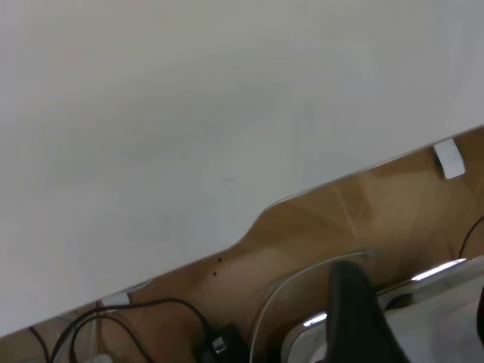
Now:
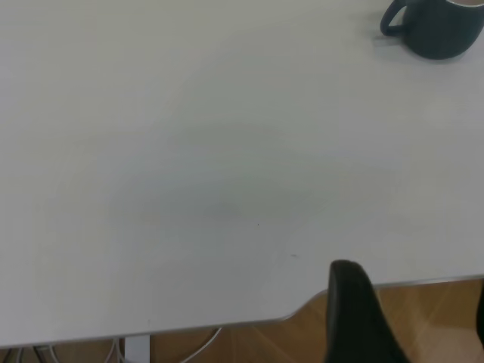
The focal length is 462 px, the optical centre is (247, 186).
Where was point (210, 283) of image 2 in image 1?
[152, 231]
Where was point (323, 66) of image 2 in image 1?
out of view
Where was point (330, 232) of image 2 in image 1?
[263, 145]
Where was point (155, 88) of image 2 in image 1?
[23, 24]
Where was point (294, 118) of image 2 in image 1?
[195, 23]
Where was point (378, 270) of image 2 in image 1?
[318, 172]
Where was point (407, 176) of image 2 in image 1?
[329, 63]
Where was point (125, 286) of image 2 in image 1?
[61, 259]
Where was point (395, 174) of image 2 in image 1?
[317, 64]
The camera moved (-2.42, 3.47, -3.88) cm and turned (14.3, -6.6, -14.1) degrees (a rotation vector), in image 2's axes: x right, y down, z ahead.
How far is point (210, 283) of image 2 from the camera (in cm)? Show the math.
Same point in image 1: (152, 231)
Lens distortion: small
Corrected for the turn = (152, 231) rotated by (-14.3, 6.6, 14.1) degrees = (180, 330)
Disparity in y = 330 − 283 = 47 px
Pixels from centre = 330 − 186 = 144 px
Depth = (focal length × move down − pixels from centre × move ahead) ÷ disparity = (462 × 3.47 − 144 × (-3.88)) ÷ 47 = (1603.14 − (-558.72)) ÷ 47 = 2161.86 ÷ 47 = 46.0 cm
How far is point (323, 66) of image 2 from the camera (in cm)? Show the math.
Same point in image 1: out of view, so can't triangulate
Depth ≈ 57.1 cm
